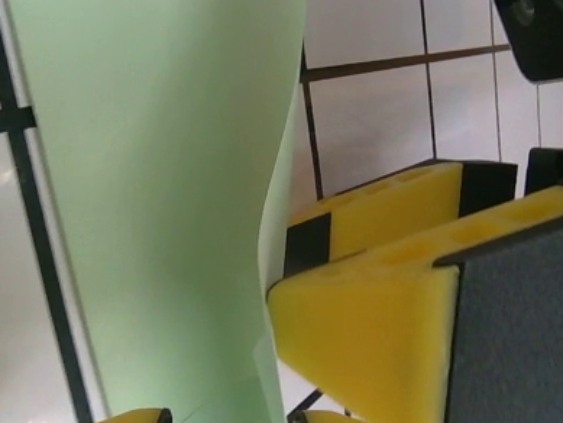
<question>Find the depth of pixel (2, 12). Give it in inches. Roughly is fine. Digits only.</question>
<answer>4</answer>
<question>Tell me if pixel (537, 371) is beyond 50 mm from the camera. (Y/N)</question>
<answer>Y</answer>
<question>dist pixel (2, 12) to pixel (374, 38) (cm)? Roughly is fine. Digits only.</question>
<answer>15</answer>
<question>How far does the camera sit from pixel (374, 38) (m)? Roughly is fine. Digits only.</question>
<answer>0.22</answer>
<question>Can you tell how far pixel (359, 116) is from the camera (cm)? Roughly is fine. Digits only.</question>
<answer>21</answer>
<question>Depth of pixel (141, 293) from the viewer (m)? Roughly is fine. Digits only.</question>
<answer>0.13</answer>
